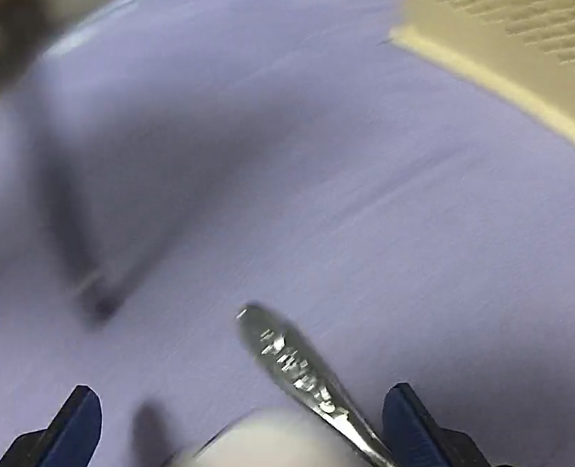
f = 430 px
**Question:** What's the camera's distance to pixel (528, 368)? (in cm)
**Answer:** Pixel (528, 368) lies at roughly 12.5 cm from the camera.

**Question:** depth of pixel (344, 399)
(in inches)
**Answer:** Pixel (344, 399) lies at roughly 5.0 in from the camera.

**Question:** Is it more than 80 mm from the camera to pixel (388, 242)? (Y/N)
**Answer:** Y

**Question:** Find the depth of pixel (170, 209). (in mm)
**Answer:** Along the camera's viewing axis, pixel (170, 209) is 182 mm out.

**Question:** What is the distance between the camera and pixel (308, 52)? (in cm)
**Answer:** The depth of pixel (308, 52) is 23.6 cm.

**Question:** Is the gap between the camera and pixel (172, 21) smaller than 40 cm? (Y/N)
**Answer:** Y

